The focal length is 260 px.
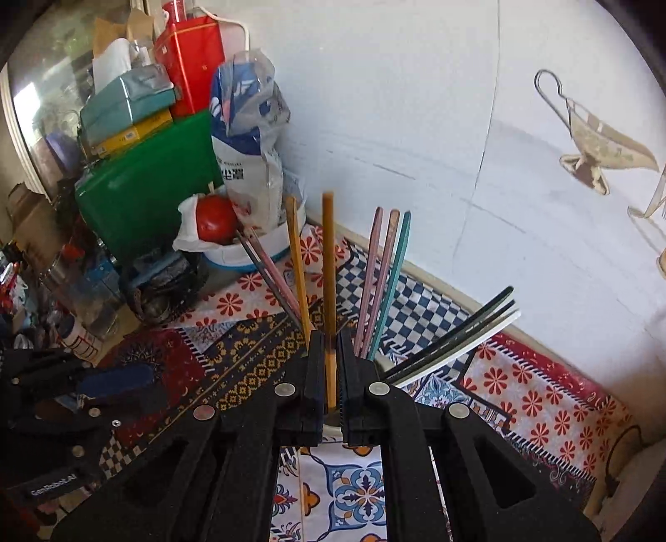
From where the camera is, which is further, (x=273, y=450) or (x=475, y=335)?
(x=475, y=335)

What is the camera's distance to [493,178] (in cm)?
19.0

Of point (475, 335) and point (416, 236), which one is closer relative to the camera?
point (475, 335)

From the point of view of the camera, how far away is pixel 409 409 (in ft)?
0.222

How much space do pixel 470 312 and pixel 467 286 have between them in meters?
0.034

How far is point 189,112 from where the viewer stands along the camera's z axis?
1.101ft

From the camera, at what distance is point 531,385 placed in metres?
0.245

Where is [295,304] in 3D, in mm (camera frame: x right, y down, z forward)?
(-24, 24, 209)

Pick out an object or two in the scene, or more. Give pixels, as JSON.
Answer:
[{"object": "orange chopstick", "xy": [328, 271]}]

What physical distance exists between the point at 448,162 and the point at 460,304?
17.6 centimetres

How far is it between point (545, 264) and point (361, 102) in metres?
0.261

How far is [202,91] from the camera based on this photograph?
1.044 feet

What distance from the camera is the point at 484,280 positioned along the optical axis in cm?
26.8

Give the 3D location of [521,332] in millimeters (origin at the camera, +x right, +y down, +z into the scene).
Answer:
(253, 74, 255)

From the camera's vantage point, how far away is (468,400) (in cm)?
25.6

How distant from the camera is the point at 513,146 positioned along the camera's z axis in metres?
0.156

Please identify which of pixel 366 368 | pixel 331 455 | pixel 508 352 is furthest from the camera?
pixel 508 352

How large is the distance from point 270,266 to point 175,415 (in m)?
0.264
